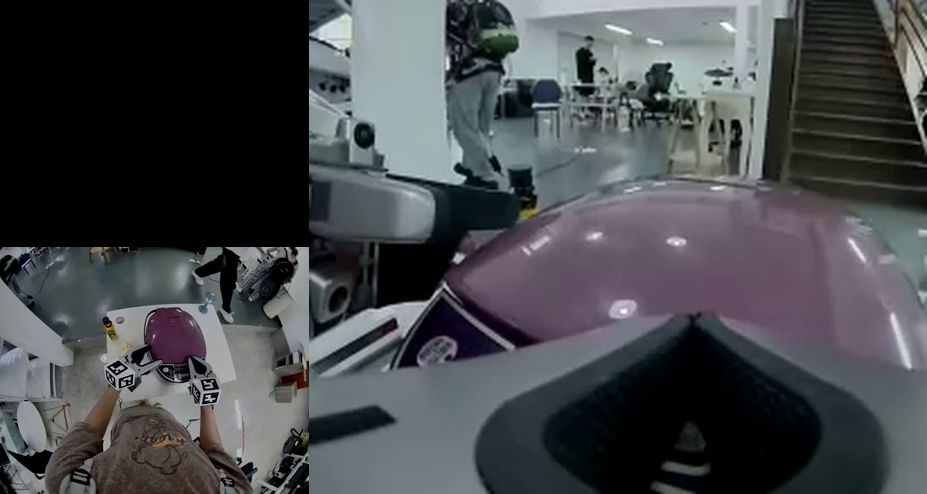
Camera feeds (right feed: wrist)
At what distance from the camera does the spot at (905, 141) appear? Measure in meters. Leave out the unit.
2.09
What is the depth value of the spot at (558, 8)? Measure in meters. Leave out the unit.
6.50
what depth is the spot at (811, 12) at
Measure in meters. Leave out the unit.
3.64
Does the spot at (732, 9) appear closer to the camera than the spot at (892, 222) in this picture?
No
